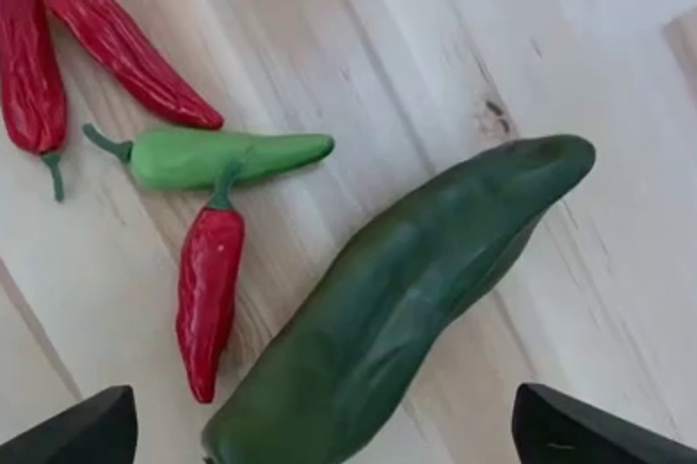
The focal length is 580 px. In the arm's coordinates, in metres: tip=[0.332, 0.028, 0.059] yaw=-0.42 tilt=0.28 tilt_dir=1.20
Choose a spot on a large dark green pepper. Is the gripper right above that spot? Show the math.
Large dark green pepper: pixel (381, 326)
Spot straight below the gripper: (320, 379)
Error right in the image ≈ 0.015 m
Error up in the image ≈ 0.013 m
Image right, in the arm's axes = (cos(yaw), sin(yaw)) = (cos(-0.42), sin(-0.42)) = (0.913, -0.408)
Image up, in the arm's axes = (-sin(yaw), cos(yaw)) = (0.408, 0.913)
Move = error right * image right + error up * image up = 0.015 * (0.913, -0.408) + 0.013 * (0.408, 0.913) = (0.019, 0.006) m
New position = tip + move = (0.332, 0.028) + (0.019, 0.006) = (0.351, 0.034) m
Length of the move = sqrt(0.019^2 + 0.006^2) = 0.01992 m
Lined up (within 0.02 m)? 0.01992 < 0.02, so yes
